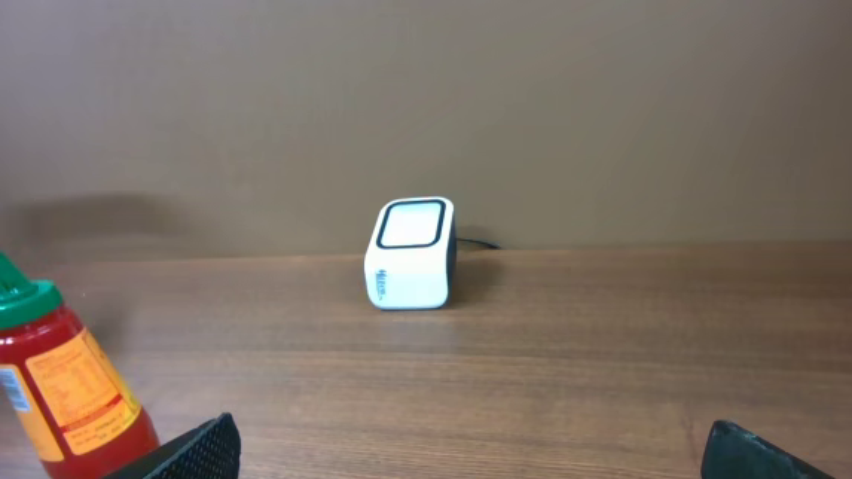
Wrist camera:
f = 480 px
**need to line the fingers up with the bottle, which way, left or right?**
left

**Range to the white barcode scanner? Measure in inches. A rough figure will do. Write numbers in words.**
twenty inches

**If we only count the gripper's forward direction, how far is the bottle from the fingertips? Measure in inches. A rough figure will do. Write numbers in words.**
six inches

